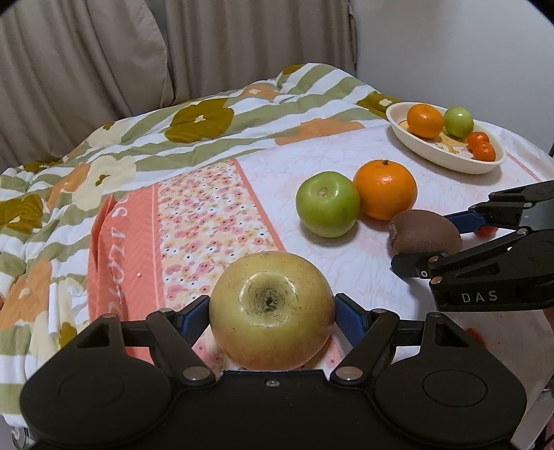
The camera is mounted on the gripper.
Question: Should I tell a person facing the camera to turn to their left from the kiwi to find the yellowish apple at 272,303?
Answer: no

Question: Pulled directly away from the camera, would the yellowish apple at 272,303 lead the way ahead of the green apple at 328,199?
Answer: no

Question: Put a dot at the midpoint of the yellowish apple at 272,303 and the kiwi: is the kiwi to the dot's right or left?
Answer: right

